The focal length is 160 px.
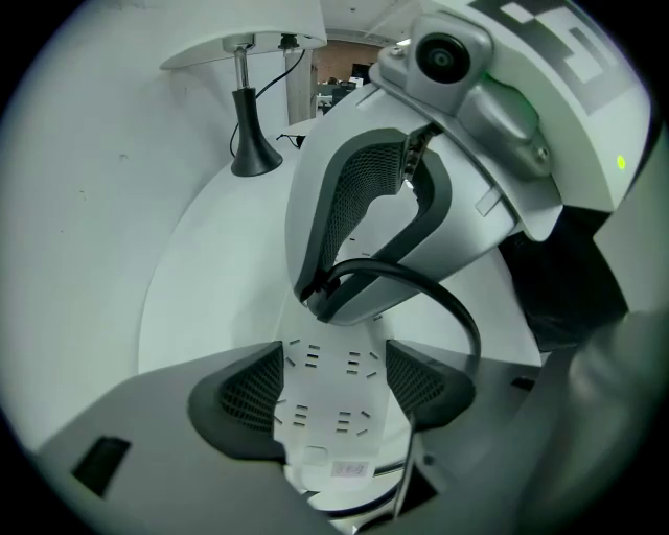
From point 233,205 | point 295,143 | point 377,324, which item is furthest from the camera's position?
point 295,143

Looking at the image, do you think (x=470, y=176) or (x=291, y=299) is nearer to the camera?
(x=470, y=176)

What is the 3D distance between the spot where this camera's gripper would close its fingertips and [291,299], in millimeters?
56

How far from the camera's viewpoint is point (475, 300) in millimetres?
173

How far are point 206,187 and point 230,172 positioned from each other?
0.167 ft

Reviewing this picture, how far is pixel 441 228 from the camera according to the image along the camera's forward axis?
0.063 metres

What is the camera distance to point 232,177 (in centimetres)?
22.4

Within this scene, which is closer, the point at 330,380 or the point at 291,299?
the point at 330,380

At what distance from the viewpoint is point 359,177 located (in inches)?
3.39

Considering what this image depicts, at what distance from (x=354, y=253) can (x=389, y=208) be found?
118 millimetres

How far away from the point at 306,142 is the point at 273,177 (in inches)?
7.81

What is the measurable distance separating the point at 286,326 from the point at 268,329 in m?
0.023

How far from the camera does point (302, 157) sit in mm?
76

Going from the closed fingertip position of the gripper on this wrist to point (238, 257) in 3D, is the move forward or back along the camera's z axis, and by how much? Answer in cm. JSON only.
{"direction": "forward", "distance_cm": 4.6}

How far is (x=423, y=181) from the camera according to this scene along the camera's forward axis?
0.230ft

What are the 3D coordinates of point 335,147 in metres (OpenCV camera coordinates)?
(0.000, -0.062, 0.070)

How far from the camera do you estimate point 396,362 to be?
6.3 centimetres

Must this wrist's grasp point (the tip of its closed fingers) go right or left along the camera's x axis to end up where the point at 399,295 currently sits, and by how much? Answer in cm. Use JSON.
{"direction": "right", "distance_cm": 2.6}

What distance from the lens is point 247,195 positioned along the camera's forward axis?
0.670 ft

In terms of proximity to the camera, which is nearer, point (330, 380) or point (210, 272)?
point (330, 380)

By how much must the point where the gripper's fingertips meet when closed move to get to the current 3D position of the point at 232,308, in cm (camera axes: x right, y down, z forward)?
(-10.4, -1.6, 2.0)

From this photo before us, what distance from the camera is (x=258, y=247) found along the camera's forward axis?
0.165 metres

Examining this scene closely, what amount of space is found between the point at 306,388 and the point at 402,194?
290 mm

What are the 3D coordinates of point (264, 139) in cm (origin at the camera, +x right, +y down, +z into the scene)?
(-11.9, -21.9, 21.0)

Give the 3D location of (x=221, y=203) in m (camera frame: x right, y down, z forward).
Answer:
(-0.168, -0.096, 0.193)

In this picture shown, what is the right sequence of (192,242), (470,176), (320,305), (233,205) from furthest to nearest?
(233,205) > (192,242) > (320,305) > (470,176)

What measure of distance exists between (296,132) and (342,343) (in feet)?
1.632
